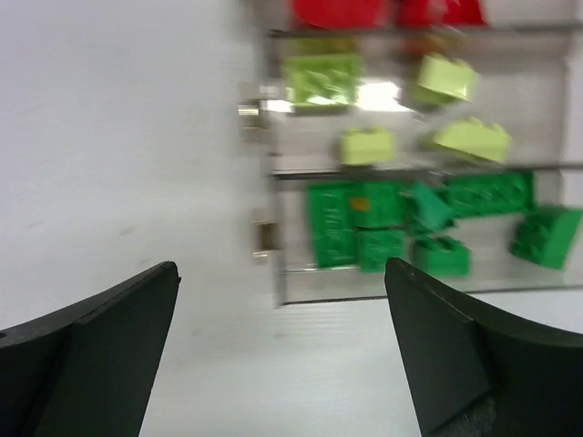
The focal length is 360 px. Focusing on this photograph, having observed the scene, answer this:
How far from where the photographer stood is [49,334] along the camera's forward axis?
75 mm

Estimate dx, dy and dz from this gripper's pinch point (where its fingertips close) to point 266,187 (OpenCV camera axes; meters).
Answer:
(-0.015, -0.045, 0.122)

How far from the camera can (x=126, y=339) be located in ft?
0.338

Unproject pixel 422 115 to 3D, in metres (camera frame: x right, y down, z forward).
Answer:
(0.095, -0.078, 0.264)

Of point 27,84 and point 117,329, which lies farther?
point 27,84

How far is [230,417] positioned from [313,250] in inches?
6.39

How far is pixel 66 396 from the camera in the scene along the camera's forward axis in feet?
0.251

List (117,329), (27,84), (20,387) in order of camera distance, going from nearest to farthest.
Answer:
(20,387) < (117,329) < (27,84)

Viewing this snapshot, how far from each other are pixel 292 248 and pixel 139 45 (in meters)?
0.182

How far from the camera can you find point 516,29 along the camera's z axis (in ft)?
0.841

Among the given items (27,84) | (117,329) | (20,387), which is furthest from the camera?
(27,84)

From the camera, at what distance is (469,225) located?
278mm

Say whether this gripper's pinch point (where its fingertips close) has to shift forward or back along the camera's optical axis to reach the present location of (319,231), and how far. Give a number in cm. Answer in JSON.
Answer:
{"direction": "forward", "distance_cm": 11.6}

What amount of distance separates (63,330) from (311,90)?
0.670ft

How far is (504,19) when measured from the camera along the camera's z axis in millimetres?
255

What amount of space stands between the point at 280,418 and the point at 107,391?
0.807 ft

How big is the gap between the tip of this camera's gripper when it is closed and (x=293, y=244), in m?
0.129

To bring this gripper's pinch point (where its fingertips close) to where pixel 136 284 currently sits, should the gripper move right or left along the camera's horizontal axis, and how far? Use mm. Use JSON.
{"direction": "left", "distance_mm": 45}

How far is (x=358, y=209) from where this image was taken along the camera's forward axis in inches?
10.11

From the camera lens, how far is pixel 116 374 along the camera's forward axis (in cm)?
9.7

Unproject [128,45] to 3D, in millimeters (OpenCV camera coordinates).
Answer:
(-116, -124, 252)

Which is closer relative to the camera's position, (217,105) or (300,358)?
(217,105)

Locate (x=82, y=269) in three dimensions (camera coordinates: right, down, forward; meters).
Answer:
(-0.164, 0.037, 0.277)

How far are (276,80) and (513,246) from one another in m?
0.222

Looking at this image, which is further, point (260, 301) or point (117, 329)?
point (260, 301)

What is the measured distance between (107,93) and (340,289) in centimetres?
22.6

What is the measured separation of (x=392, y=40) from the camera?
8.67 inches
